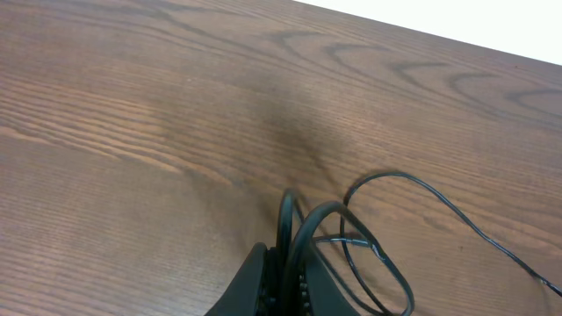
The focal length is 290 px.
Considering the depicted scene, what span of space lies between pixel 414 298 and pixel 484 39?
1.499 feet

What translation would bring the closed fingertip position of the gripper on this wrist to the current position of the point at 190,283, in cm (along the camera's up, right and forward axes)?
(-9.6, -9.4, 19.7)

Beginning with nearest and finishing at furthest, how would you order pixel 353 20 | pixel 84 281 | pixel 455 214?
pixel 84 281 → pixel 455 214 → pixel 353 20

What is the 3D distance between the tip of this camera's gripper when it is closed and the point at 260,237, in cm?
23.3

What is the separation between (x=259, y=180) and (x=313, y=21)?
29.9cm

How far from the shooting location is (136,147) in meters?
0.346

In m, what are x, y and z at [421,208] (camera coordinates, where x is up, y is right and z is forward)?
(-0.064, 0.176, 0.360)

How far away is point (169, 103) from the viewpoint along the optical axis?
0.379 meters

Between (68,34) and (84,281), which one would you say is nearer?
(84,281)

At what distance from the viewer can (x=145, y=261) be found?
29.5cm

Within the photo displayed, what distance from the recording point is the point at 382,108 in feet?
1.379

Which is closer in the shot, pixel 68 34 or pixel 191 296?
pixel 191 296

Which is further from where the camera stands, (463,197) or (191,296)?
(463,197)

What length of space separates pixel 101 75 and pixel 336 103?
0.327m

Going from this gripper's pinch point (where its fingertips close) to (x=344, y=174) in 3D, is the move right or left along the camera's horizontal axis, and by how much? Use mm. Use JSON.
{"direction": "right", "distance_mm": 80}

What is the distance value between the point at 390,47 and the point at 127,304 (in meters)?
0.508

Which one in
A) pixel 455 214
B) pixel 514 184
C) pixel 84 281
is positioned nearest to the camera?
pixel 84 281

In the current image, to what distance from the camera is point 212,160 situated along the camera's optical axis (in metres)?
0.352

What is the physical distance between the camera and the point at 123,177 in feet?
1.078

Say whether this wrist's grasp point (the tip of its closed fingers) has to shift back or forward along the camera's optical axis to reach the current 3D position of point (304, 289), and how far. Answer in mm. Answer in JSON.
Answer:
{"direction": "back", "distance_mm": 25}

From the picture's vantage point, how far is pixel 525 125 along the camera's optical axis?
0.442 meters

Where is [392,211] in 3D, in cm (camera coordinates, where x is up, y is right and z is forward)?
(-6.6, 13.6, 35.4)

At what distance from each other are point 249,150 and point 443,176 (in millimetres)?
263

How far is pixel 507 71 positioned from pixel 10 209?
2.403 feet

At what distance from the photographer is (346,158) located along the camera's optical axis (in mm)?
377

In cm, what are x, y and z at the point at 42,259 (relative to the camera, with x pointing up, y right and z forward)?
(-10.2, -24.2, 28.4)

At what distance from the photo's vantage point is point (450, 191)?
376 millimetres
